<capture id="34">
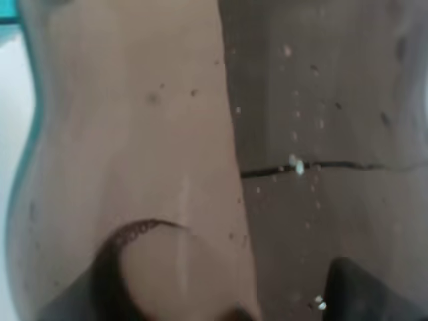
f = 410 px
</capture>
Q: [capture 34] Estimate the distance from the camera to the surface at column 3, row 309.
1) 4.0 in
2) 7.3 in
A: 2
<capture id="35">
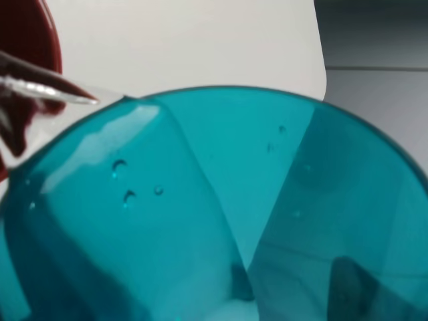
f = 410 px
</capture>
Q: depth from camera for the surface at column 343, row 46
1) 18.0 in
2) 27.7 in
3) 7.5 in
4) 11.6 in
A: 2
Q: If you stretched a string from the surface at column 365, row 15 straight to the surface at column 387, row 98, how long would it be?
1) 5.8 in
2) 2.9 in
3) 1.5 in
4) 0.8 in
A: 1
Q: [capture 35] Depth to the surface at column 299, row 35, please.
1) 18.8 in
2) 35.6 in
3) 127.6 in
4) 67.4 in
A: 1
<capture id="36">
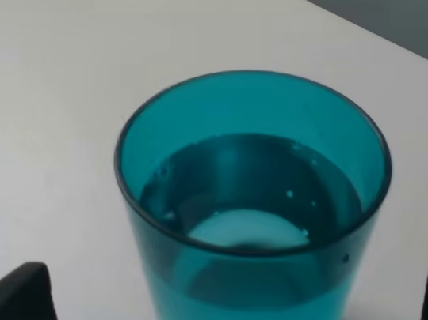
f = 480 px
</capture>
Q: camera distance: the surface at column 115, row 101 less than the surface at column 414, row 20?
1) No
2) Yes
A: 2
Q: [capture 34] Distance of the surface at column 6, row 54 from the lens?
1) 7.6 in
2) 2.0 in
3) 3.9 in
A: 1
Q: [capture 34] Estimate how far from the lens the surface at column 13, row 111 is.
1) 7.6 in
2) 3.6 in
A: 1
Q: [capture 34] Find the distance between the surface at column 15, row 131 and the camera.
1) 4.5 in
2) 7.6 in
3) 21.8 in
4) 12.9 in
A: 2
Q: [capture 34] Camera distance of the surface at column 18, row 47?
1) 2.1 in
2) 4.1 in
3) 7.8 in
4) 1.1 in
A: 3
